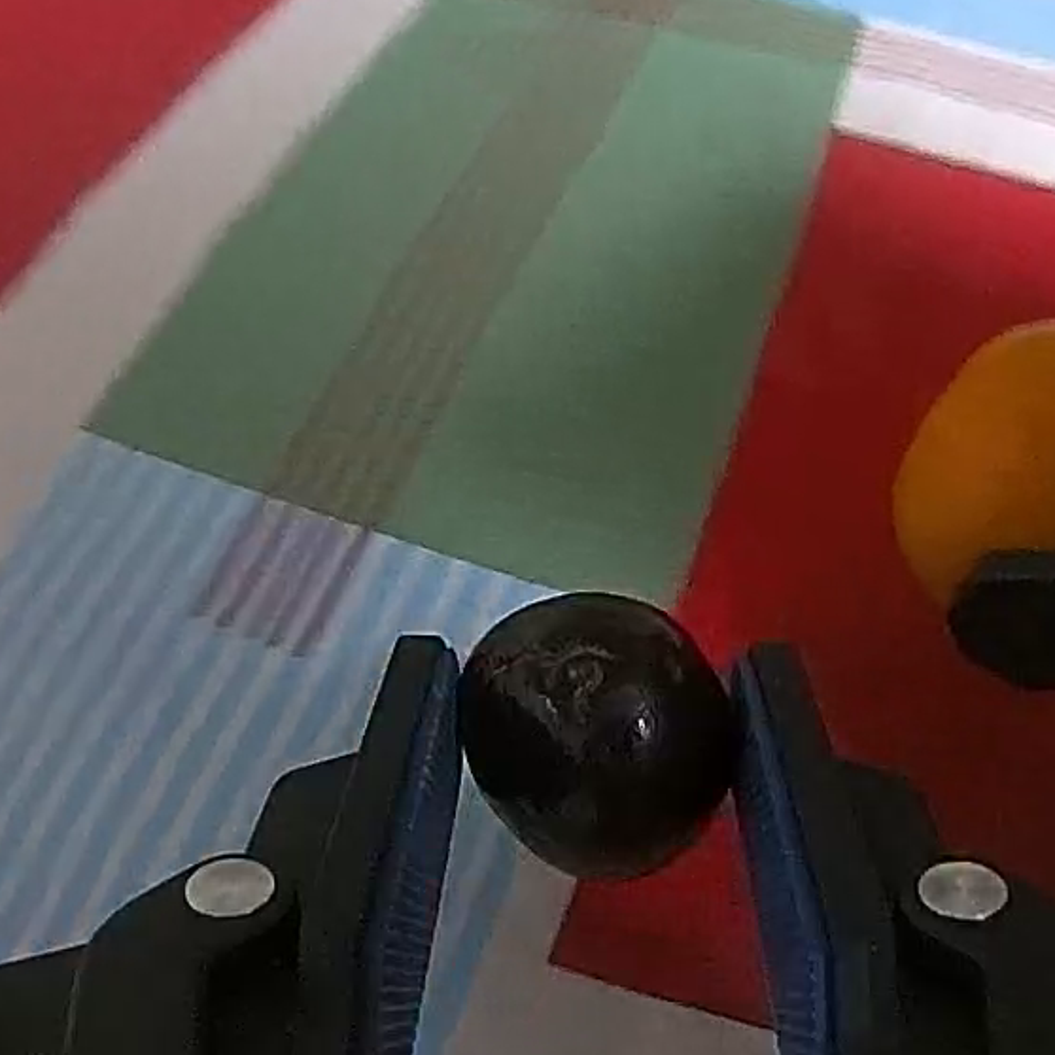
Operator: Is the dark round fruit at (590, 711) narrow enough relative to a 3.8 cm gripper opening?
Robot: Yes
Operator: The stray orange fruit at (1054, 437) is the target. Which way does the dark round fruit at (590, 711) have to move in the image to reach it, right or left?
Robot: right
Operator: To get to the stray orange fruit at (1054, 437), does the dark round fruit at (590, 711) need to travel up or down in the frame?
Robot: up
